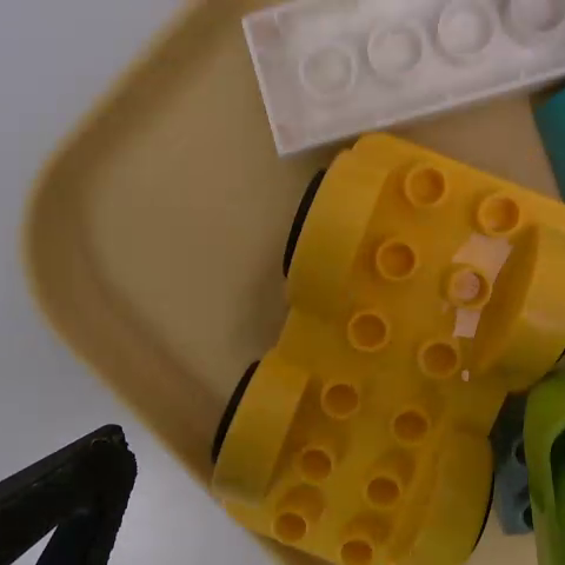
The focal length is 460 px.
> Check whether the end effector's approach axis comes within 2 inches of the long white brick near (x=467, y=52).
no
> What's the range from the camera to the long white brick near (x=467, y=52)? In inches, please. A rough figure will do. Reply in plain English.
About 4 inches.
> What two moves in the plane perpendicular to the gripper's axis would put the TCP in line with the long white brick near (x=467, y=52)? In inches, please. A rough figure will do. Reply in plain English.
It's 1 inch right and 3 inches up.
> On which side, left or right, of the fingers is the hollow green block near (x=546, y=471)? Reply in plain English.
Should be right.
